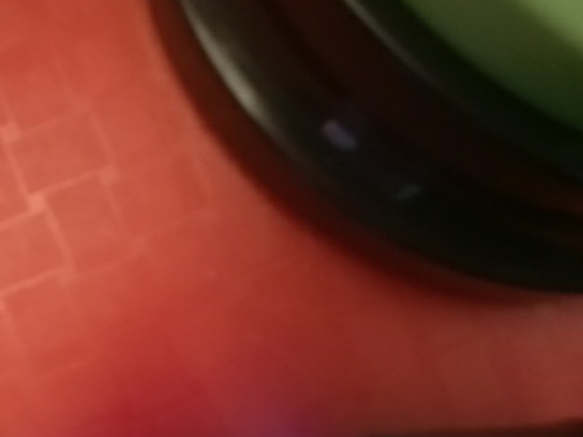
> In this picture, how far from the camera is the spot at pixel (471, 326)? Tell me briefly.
The estimated depth of the spot at pixel (471, 326) from the camera is 7.7 centimeters.
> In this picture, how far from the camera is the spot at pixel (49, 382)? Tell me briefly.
The estimated depth of the spot at pixel (49, 382) from the camera is 6.3 centimeters.
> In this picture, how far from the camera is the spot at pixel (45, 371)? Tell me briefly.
The estimated depth of the spot at pixel (45, 371) from the camera is 6.3 centimeters.
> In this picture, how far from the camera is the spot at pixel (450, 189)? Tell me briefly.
The estimated depth of the spot at pixel (450, 189) from the camera is 5.9 centimeters.
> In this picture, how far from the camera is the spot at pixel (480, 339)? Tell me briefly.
The estimated depth of the spot at pixel (480, 339) from the camera is 7.7 centimeters.
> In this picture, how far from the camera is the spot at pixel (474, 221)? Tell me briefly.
The estimated depth of the spot at pixel (474, 221) from the camera is 6.2 centimeters.
